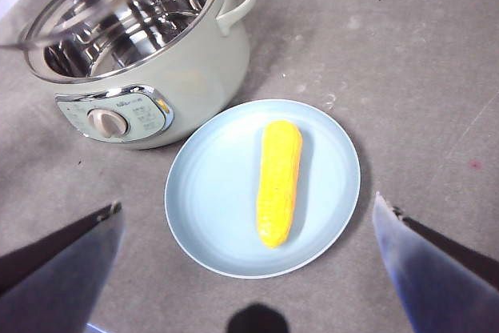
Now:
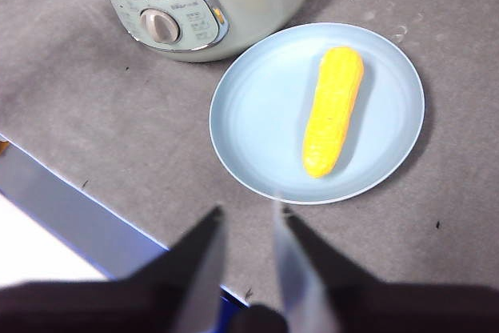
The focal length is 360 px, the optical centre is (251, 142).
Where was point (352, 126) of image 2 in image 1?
[300, 192]
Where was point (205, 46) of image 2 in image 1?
[154, 134]
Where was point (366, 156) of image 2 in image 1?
[317, 219]
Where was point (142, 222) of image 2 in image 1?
[105, 322]
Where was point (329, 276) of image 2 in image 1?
on the gripper
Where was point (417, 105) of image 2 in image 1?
[354, 165]
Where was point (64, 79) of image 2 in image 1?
[15, 181]
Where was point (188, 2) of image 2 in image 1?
[132, 99]
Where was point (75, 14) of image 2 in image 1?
[24, 115]
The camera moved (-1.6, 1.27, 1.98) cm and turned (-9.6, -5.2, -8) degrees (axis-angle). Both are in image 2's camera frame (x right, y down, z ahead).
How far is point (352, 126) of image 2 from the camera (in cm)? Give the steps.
Same point in image 1: (300, 192)
Lens distortion: small
Without the rotation = (300, 192) rotated by (9.6, 5.2, 8) degrees = (330, 140)
Disparity in x = 330 - 352 = -22 px
Pixels from centre = 330 - 251 = 79 px
Depth = (focal length * move right - pixels from centre * move ahead) / disparity = (360 * (-1.6) - 79 * 1.98) / (-22) = (-576 - 156.42) / (-22) = -732.42 / (-22) = 33.3 cm
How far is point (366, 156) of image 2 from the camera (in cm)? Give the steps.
Same point in image 1: (317, 219)
Lens distortion: small
Without the rotation = (317, 219) rotated by (9.6, 5.2, 8) degrees = (342, 169)
Disparity in x = 342 - 366 = -24 px
Pixels from centre = 342 - 251 = 91 px
Depth = (focal length * move right - pixels from centre * move ahead) / disparity = (360 * (-1.6) - 91 * 1.98) / (-24) = (-576 - 180.18) / (-24) = -756.18 / (-24) = 31.5 cm
